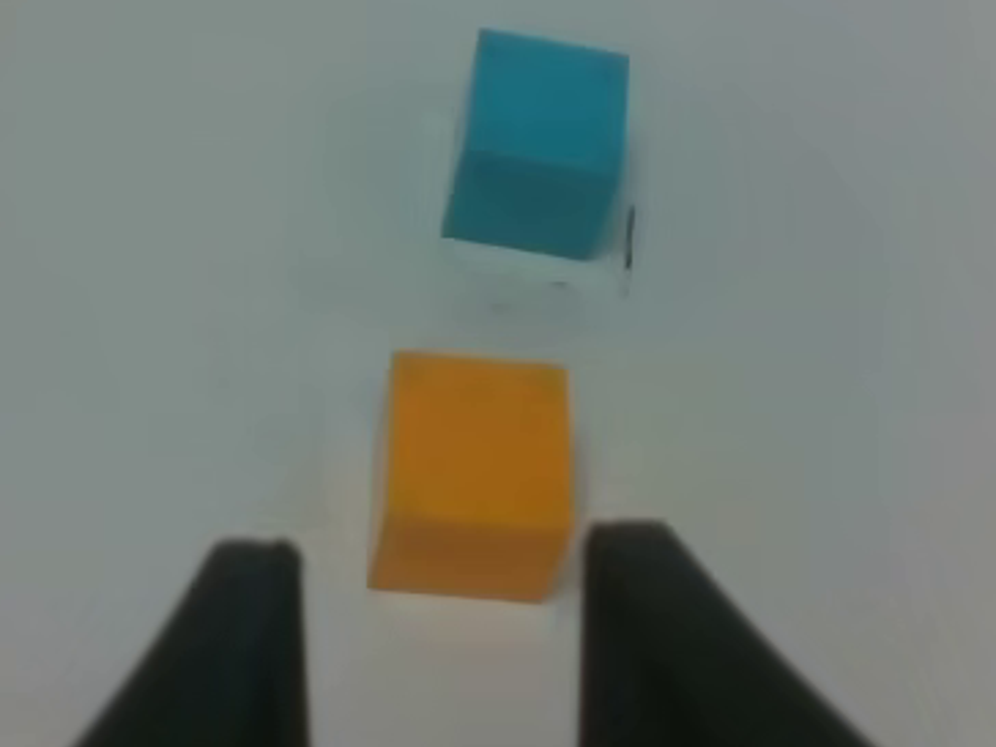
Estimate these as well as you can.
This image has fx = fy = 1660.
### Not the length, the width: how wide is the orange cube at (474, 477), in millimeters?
40 millimeters

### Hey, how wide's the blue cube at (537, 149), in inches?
1.6 inches

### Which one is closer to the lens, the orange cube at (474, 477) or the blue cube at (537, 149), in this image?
The orange cube

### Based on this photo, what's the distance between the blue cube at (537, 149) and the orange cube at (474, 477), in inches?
3.7 inches

